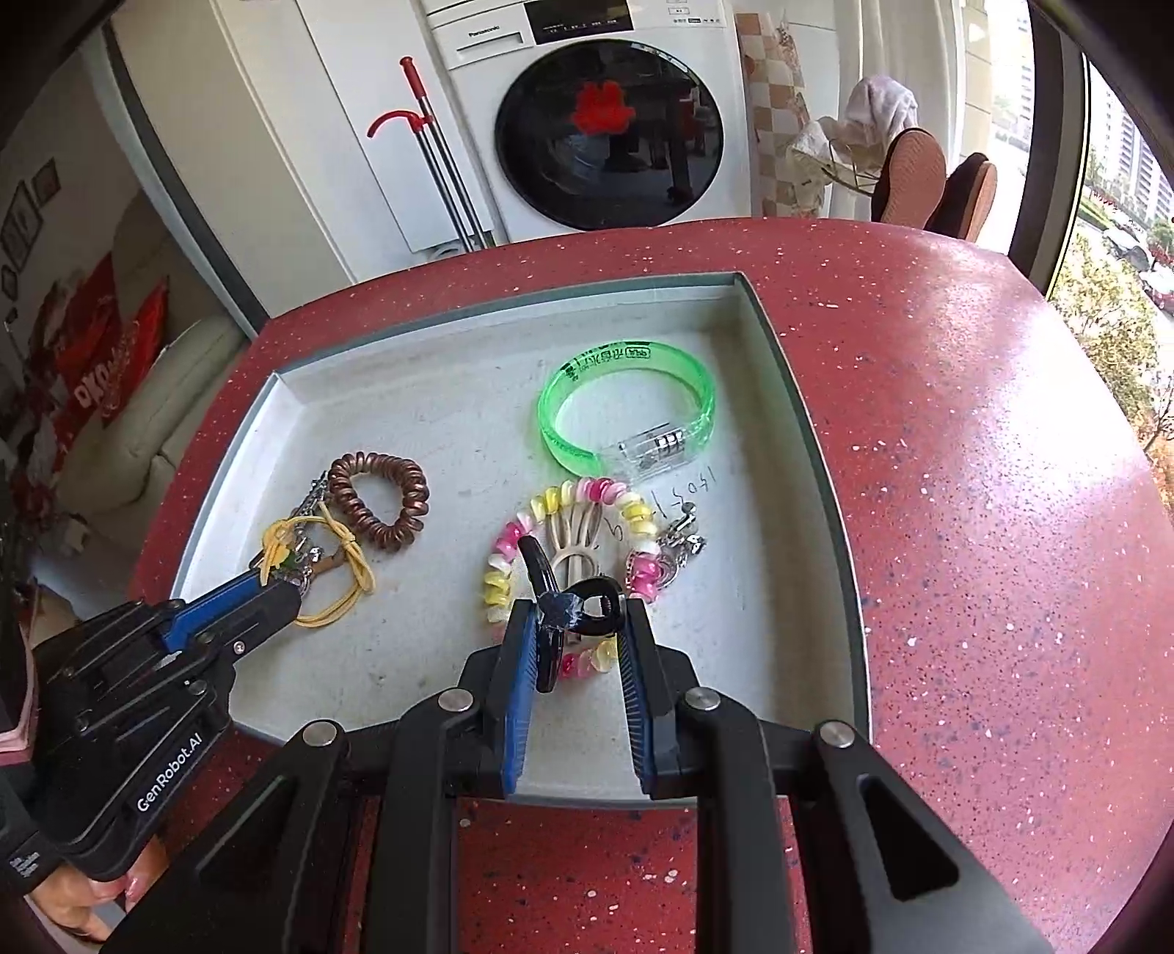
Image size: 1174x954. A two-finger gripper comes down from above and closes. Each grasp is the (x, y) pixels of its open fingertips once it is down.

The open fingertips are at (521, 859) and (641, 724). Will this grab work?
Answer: Yes

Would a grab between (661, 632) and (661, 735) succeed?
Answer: No

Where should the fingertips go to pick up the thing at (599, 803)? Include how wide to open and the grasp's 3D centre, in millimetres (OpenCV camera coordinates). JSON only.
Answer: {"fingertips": [[594, 838], [604, 759]], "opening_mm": 26, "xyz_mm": [7, 89, 113]}

